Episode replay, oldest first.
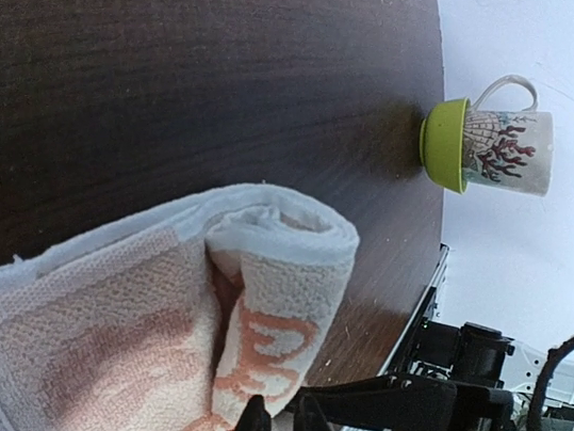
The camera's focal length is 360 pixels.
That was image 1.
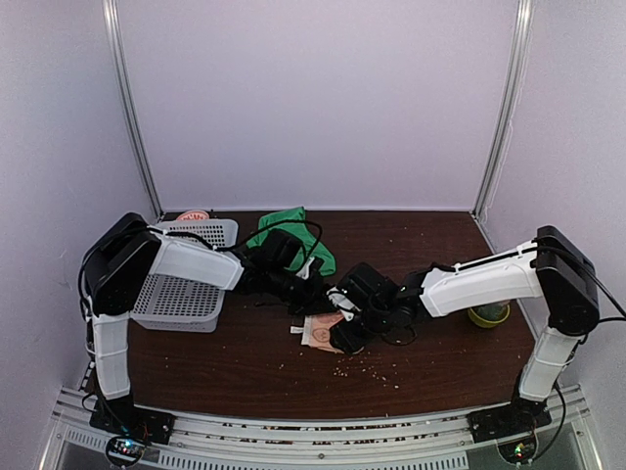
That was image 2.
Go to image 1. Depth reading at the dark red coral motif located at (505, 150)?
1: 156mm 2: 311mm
2: 311mm
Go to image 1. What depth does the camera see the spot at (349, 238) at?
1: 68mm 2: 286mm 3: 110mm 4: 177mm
3: 110mm
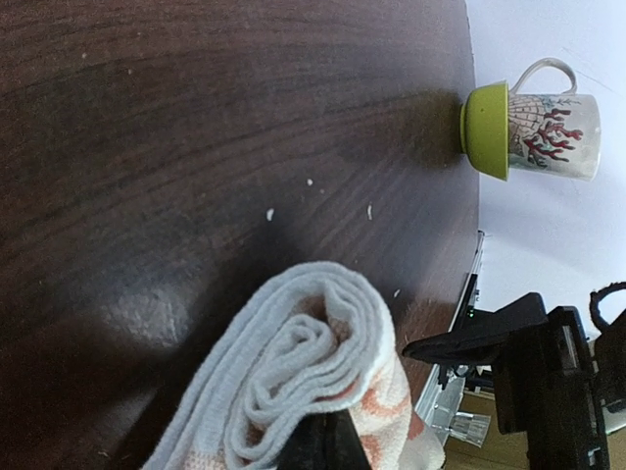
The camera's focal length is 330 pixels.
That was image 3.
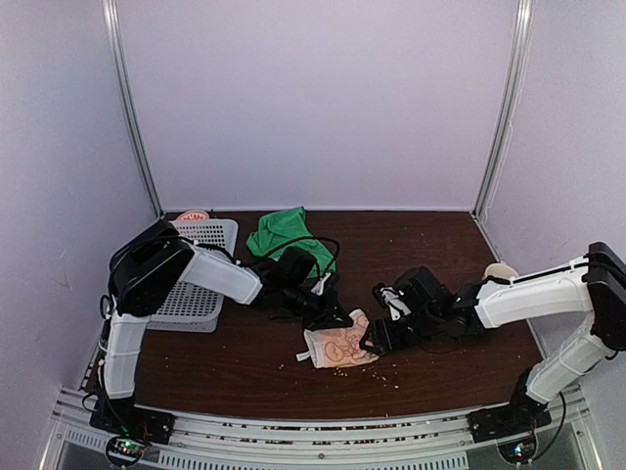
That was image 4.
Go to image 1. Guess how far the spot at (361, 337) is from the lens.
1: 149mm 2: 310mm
2: 310mm
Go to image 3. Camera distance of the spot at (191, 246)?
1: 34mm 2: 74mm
2: 74mm
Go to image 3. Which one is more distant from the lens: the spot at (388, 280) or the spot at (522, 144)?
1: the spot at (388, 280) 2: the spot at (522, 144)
2: the spot at (522, 144)
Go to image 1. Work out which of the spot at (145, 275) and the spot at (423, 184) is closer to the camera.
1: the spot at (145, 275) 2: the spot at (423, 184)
1: the spot at (145, 275)
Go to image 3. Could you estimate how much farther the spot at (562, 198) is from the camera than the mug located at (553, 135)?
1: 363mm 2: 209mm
2: 209mm
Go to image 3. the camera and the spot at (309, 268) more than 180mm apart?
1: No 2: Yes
1: No
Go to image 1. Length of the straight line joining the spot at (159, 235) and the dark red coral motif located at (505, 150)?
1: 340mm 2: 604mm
1: 340mm
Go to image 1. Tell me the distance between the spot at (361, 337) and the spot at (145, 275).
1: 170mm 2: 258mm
2: 258mm
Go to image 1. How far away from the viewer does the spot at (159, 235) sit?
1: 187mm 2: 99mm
2: 99mm
